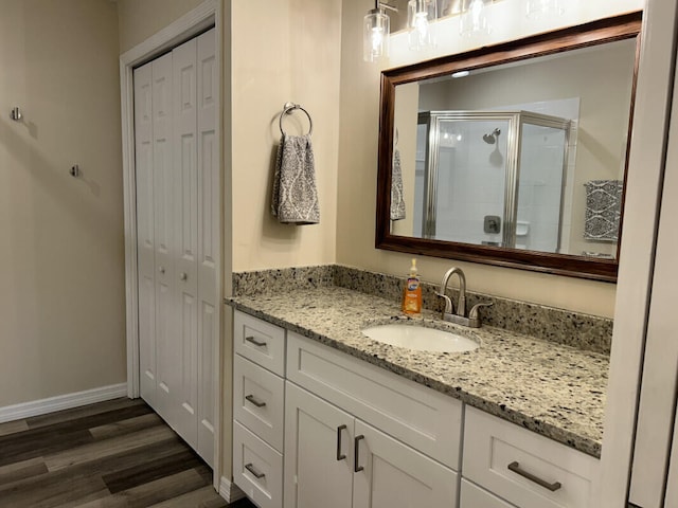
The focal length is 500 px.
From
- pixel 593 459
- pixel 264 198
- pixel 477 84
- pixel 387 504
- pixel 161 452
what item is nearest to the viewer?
pixel 593 459

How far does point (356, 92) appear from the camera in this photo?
85.0 inches

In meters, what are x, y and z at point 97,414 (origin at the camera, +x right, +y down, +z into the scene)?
(-1.38, 0.92, 2.88)

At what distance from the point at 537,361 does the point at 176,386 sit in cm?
194

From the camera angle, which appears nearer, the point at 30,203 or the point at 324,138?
the point at 324,138

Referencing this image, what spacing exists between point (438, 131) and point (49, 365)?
2484 millimetres

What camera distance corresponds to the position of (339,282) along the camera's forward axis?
7.47ft

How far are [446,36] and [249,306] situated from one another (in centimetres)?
121

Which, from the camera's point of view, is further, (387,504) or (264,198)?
(264,198)

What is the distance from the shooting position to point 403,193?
200 cm

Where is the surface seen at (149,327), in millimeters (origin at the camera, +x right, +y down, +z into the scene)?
(-1087, 423, 2891)

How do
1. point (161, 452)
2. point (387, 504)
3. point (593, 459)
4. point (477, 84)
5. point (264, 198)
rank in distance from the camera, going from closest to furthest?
point (593, 459)
point (387, 504)
point (477, 84)
point (264, 198)
point (161, 452)

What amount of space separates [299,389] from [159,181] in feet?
4.98

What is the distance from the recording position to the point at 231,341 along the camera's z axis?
6.70 ft

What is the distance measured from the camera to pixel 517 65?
1.60 m

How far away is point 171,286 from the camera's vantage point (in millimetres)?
2605

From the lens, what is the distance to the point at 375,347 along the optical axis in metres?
1.39

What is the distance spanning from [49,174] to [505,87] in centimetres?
237

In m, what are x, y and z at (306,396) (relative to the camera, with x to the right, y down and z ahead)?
(-0.10, 0.46, 1.62)

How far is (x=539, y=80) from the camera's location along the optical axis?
5.08ft

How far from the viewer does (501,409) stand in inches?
40.6

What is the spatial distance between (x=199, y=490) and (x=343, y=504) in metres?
0.98

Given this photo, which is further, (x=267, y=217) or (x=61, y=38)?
(x=61, y=38)
